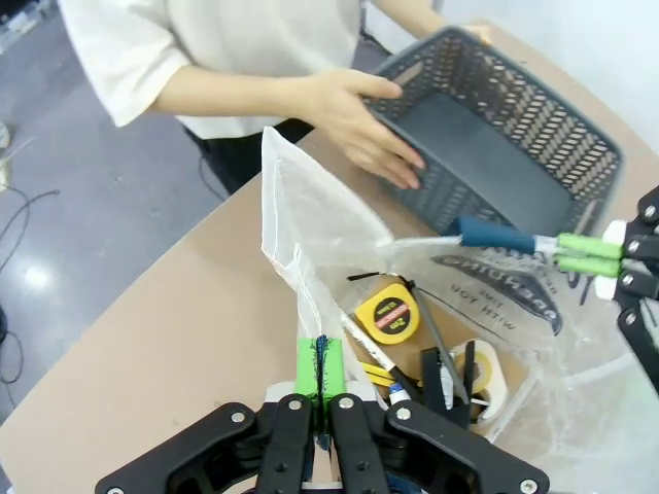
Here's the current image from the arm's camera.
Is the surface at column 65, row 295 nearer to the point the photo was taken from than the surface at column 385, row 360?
no

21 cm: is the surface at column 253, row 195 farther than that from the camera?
yes

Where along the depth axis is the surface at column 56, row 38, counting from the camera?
roughly 202 cm

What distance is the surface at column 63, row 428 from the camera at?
roughly 37 cm

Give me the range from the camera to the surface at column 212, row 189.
roughly 149 cm

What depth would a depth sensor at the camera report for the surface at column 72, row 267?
roughly 138 cm

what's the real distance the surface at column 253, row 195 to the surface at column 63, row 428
roughly 41 cm

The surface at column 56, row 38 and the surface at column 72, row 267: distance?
roughly 211 cm

